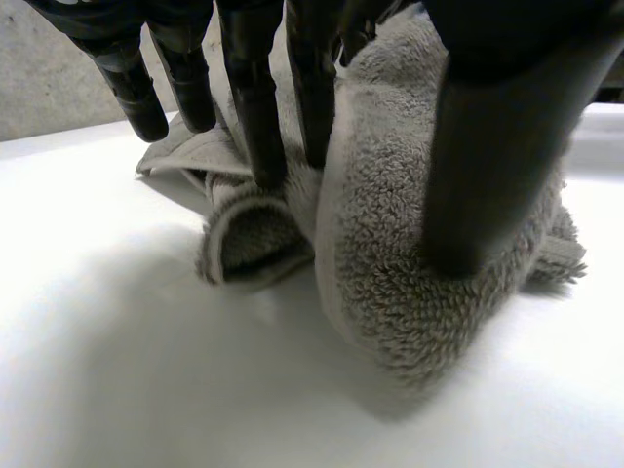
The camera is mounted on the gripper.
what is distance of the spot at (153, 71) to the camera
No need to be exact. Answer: approximately 66 cm
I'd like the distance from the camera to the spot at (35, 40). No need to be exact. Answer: approximately 53 cm
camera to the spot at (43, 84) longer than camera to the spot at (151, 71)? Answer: no
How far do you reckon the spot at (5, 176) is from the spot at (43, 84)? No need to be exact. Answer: approximately 24 cm
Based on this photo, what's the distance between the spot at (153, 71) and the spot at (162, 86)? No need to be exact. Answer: approximately 3 cm
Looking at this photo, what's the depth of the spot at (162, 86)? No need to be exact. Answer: approximately 68 cm
